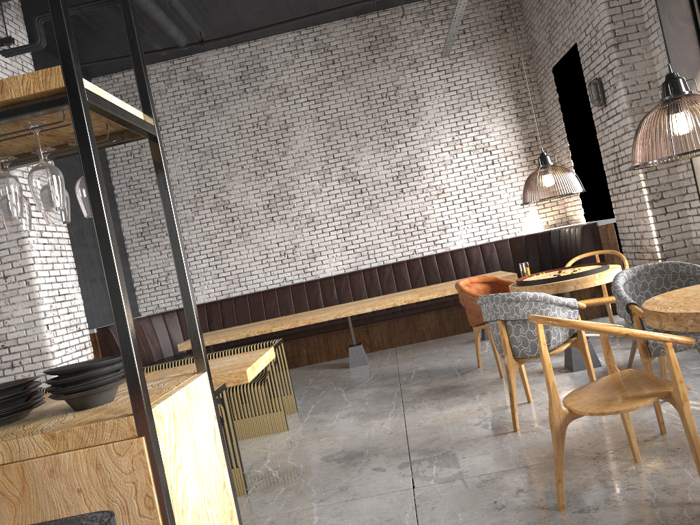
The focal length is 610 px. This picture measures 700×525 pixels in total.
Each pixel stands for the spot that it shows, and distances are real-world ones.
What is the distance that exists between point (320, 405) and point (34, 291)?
10.0 ft

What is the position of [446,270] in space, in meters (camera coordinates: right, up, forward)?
(1.40, -0.29, 8.82)

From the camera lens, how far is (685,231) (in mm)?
5665

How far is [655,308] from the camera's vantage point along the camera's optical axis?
2870 mm

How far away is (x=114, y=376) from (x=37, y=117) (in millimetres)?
853

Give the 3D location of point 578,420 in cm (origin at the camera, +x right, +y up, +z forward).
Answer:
(148, -111, 393)

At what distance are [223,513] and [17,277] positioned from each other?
4.90m

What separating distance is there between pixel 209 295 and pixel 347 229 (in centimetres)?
241

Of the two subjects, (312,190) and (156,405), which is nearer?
(156,405)

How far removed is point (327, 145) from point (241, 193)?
154 centimetres

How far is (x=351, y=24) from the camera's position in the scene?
30.9ft

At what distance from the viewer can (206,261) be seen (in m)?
9.54

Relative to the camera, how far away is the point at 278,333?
8679mm

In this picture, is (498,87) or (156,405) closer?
(156,405)

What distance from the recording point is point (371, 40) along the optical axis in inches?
370

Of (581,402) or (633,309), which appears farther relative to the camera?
(633,309)

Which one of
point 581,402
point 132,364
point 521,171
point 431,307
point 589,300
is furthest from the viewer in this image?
point 521,171

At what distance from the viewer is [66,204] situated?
216cm

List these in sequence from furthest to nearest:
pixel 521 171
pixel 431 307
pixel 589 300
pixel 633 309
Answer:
pixel 521 171 → pixel 431 307 → pixel 589 300 → pixel 633 309

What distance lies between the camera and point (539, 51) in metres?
8.86

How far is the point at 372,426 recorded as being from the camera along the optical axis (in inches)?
188

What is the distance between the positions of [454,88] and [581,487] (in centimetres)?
734

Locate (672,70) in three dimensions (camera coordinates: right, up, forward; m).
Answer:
(2.80, 1.56, 5.26)
